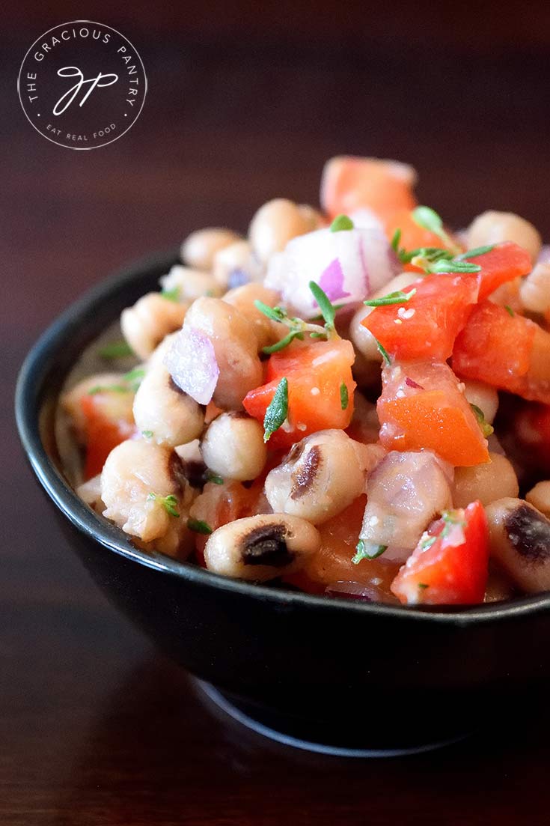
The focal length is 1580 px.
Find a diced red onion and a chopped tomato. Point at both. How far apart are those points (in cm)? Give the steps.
Diced red onion: pixel (332, 266), depth ≈ 17.8 cm
Chopped tomato: pixel (425, 318), depth ≈ 16.4 cm
Offset across the image ≈ 1.1 cm
Depth offset = 17.8 − 16.4 = 1.4 cm
Straight-line distance = √(offset across the image² + depth offset²) = √(1.1² + 1.4²) = 1.8 cm
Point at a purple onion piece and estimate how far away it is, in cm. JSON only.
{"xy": [193, 364], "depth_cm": 16.9}
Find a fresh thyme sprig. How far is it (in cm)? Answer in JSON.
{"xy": [300, 323], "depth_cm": 16.9}
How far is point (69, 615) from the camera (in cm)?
19.4
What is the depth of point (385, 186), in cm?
22.4
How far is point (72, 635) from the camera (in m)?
0.19
